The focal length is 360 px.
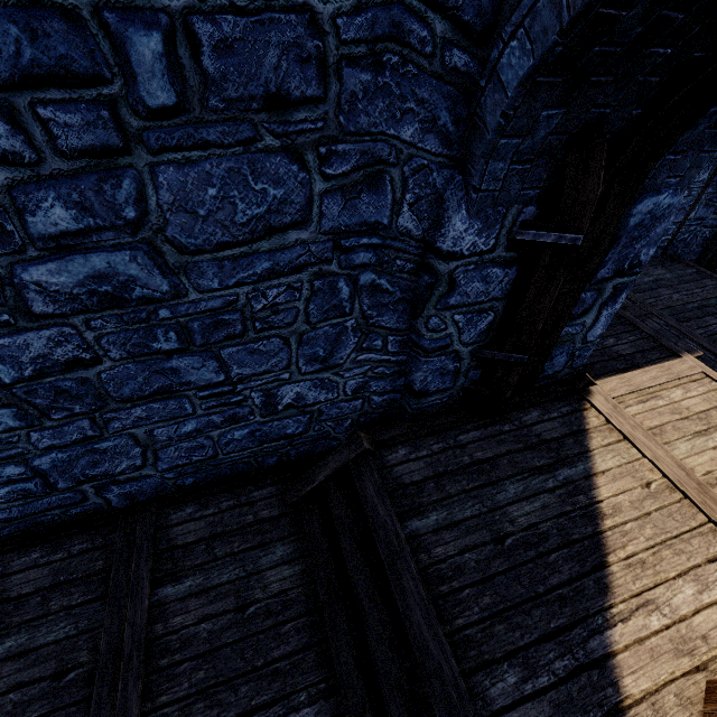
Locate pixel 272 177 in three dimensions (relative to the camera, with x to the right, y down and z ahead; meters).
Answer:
(-0.51, -1.07, 2.12)

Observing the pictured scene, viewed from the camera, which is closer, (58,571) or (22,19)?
(22,19)

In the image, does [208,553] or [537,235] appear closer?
[537,235]

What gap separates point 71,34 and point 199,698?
13.4 feet

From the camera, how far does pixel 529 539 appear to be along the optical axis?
3049 mm

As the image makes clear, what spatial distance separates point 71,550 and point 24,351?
2245 mm

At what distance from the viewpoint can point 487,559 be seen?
2928mm

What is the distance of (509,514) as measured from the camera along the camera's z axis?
10.5ft

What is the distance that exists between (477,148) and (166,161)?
178 cm

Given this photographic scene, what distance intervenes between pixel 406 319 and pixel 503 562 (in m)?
2.16

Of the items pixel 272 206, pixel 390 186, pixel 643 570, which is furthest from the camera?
pixel 643 570

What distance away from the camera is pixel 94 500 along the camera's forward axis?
349 cm

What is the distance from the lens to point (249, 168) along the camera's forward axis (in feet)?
6.73

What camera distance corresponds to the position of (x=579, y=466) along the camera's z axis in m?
3.57

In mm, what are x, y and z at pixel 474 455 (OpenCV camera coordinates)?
(1176, 983, 3637)

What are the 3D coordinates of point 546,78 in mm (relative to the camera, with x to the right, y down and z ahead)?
(941, -1401, 1797)

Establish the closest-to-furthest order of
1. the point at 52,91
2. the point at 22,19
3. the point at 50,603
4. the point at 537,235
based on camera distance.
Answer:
the point at 22,19, the point at 52,91, the point at 537,235, the point at 50,603

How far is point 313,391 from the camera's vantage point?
137 inches

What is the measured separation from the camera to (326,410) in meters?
3.73

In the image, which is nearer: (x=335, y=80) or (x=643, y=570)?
(x=335, y=80)

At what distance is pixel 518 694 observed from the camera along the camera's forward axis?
234cm

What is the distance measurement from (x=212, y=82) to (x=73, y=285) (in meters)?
1.41

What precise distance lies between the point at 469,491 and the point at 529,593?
868 millimetres
